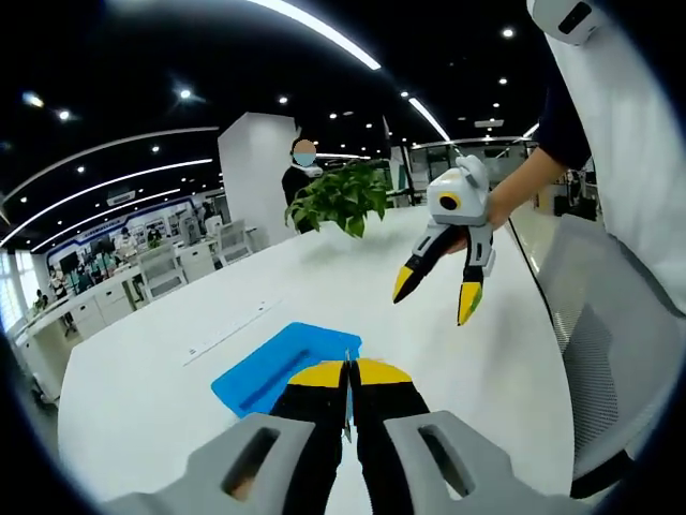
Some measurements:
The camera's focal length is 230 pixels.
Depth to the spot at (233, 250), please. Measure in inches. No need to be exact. 105 inches.
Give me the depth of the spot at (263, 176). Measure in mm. 3064 millimetres.
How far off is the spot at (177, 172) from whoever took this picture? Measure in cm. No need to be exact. 399 centimetres.
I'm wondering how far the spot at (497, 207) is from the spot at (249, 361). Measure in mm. 399 millimetres.
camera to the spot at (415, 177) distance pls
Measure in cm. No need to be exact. 537 centimetres.
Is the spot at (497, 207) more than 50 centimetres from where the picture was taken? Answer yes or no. No.
